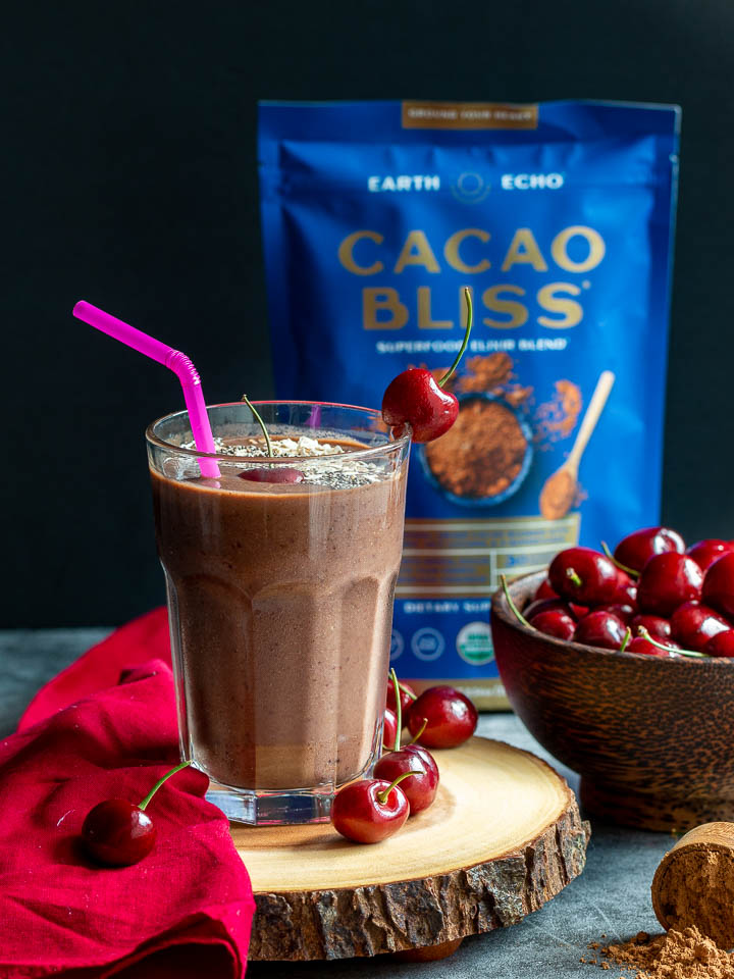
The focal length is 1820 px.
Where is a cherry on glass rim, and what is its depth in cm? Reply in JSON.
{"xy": [423, 397], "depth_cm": 57.1}
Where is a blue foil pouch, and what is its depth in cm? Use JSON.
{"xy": [527, 346], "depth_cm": 73.8}
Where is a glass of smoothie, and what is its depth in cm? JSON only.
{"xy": [280, 598], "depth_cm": 55.8}
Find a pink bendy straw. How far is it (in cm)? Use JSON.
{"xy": [167, 361], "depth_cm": 56.9}
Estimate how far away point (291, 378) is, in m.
0.75
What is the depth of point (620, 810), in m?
0.63
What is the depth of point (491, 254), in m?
0.73
